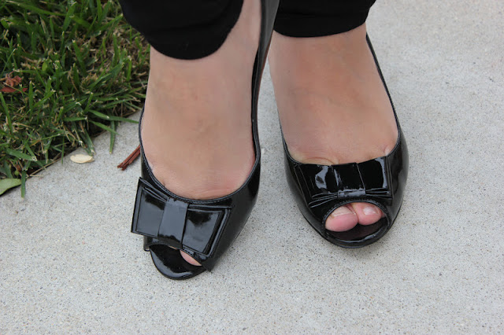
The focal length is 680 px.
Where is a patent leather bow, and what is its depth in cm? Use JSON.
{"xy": [177, 221], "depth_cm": 50.5}
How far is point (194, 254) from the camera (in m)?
0.51
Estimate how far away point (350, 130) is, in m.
0.55
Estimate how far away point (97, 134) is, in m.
0.65
